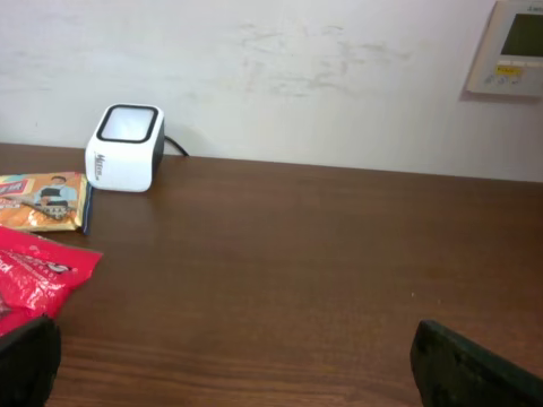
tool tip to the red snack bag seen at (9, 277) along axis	16.0 centimetres
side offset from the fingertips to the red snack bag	17.5 centimetres to the left
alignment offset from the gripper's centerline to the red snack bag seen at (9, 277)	17.5 centimetres to the left, 9.9 centimetres down
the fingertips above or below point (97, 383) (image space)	above
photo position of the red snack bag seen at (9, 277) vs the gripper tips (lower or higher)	higher
